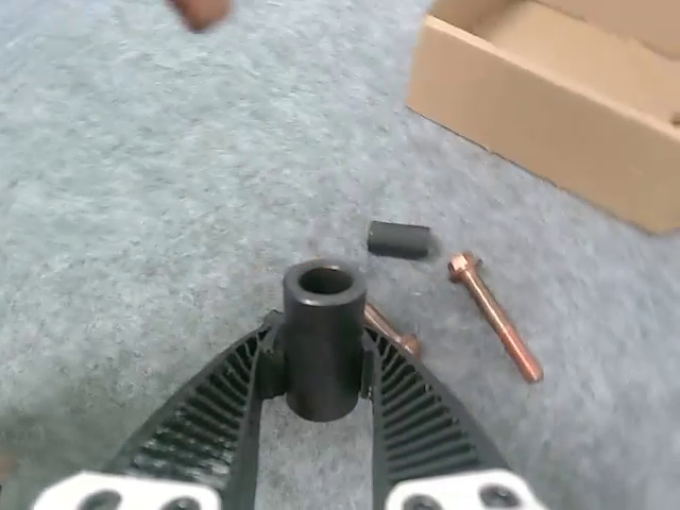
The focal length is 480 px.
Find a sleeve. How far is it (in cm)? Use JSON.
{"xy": [322, 318], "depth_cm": 10.4}
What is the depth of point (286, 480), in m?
0.218
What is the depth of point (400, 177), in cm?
31.0
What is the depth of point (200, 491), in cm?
7.2
